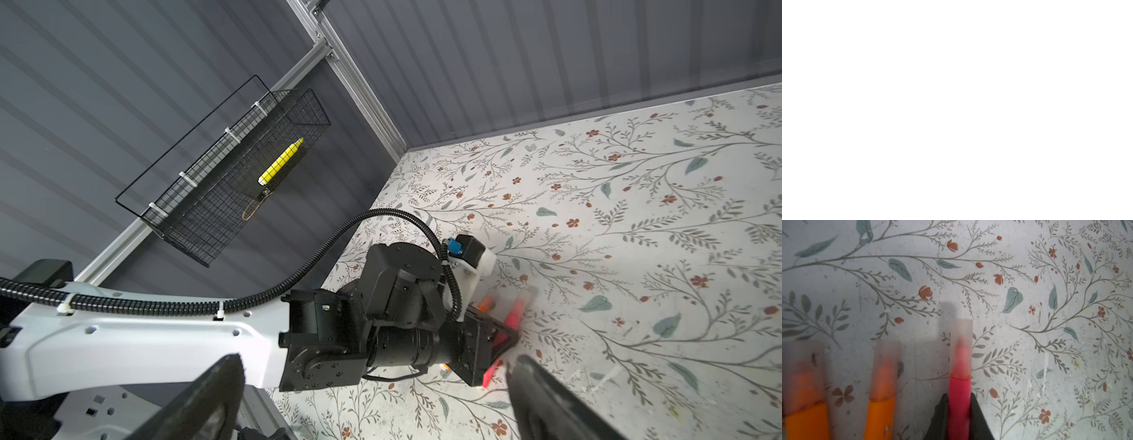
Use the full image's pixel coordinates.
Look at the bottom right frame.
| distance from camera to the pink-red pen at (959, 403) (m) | 0.08 |
